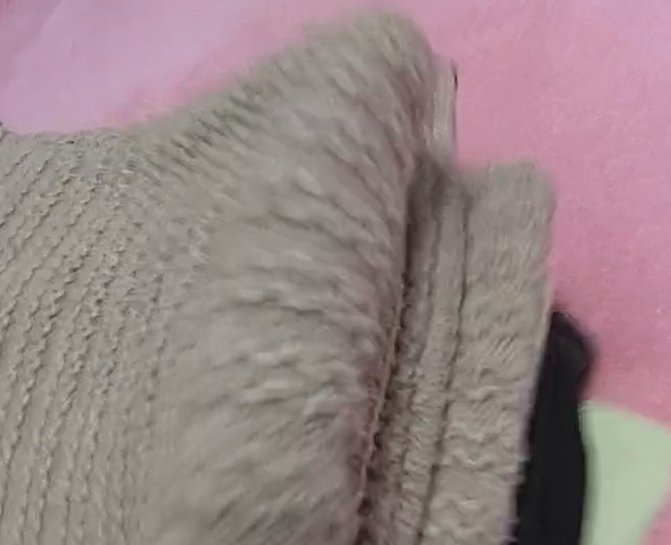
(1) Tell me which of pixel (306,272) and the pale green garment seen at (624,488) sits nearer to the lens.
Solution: Pixel (306,272).
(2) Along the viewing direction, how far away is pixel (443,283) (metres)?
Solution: It's 0.129m away.
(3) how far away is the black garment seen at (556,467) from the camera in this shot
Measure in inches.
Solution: Its depth is about 5.3in.
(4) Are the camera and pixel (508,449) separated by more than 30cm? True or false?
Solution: false
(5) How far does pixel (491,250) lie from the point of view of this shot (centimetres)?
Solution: About 13.5cm.
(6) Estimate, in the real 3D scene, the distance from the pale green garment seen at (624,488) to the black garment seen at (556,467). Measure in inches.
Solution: It comes to 1.1in.
